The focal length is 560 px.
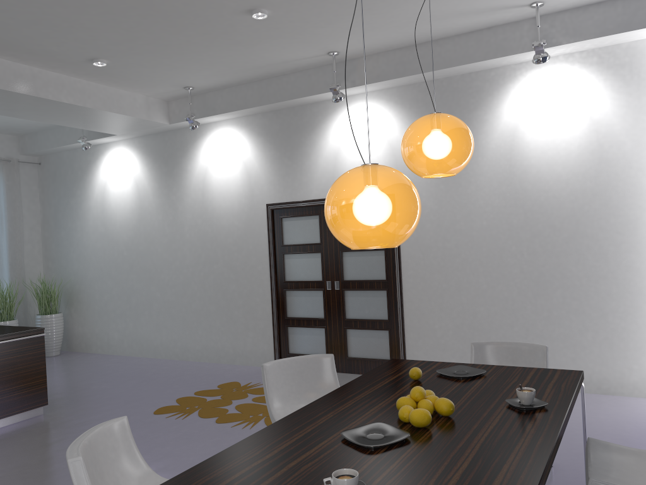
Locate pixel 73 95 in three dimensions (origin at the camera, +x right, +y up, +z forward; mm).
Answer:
(-2740, 1617, 6143)

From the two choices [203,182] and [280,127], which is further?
[203,182]

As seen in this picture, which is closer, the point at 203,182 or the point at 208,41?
the point at 208,41

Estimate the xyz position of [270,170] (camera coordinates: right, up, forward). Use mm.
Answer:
(-657, 900, 6974)

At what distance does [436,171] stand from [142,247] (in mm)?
6304

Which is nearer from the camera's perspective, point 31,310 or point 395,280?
point 395,280

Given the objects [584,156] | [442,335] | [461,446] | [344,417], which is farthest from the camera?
[442,335]

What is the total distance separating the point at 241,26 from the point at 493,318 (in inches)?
146

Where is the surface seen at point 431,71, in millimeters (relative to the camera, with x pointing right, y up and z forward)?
(1085, 1718, 5612)

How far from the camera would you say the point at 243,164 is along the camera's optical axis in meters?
7.18

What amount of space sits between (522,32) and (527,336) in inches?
114

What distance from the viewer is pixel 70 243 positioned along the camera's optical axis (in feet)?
29.2

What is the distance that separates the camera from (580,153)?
5.24 metres

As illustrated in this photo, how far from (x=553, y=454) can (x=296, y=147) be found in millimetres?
5278

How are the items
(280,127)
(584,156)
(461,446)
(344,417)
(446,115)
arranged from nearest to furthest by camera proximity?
1. (461,446)
2. (344,417)
3. (446,115)
4. (584,156)
5. (280,127)

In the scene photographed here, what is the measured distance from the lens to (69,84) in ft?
20.0

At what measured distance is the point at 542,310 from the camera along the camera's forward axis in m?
5.44

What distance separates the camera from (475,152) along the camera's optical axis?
5717mm

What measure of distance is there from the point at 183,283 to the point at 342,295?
2.47m

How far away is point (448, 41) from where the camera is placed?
18.1 ft

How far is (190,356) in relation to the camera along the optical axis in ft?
25.3

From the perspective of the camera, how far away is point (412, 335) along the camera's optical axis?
6.11m

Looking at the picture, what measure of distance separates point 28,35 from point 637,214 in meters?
5.64
